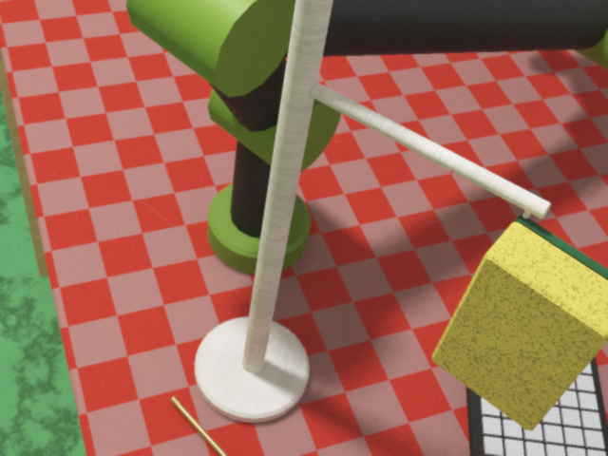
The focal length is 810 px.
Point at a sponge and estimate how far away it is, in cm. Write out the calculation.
Location: (527, 322)
Opposite edges: (472, 280), (587, 365)
Span in the image = √((587 − 472)² + (365 − 280)²) = 143 px
Real span ≈ 7.1 cm
Depth = focal length × real span ÷ span in the image = 810 × 7.1 ÷ 143 = 40.2 cm
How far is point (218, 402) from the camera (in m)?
0.713
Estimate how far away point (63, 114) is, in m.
0.923
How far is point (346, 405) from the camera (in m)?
0.743
